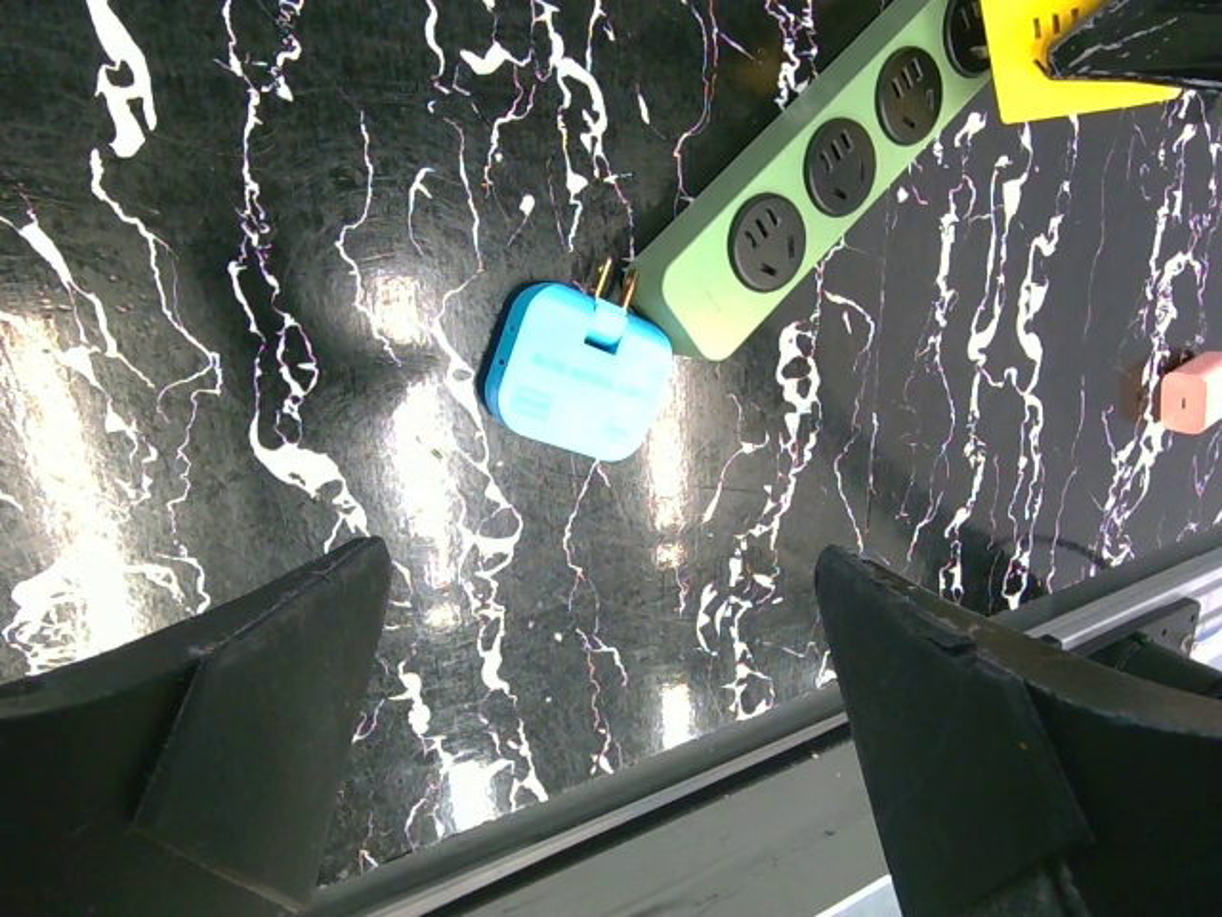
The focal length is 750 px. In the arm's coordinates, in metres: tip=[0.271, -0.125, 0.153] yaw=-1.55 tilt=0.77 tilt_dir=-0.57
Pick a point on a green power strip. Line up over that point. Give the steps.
Green power strip: at (694, 295)
Going straight down, the gripper lands at: (421, 433)
Error right in the picture ~ 0.095 m
Error up in the picture ~ 0.050 m
Picture right, in the arm's axes = (cos(yaw), sin(yaw)) = (cos(-1.55), sin(-1.55)) = (0.021, -1.000)
Picture up, in the arm's axes = (-sin(yaw), cos(yaw)) = (1.000, 0.021)
Move = error right * picture right + error up * picture up = 0.095 * (0.021, -1.000) + 0.050 * (1.000, 0.021) = (0.052, -0.094) m
Goal = tip + move = (0.271, -0.125) + (0.052, -0.094) = (0.323, -0.219) m
Length of the move = sqrt(0.052**2 + (-0.094)**2) = 0.107 m
Lined up before moving (within 0.02 m)? 0.107 >= 0.02, so no
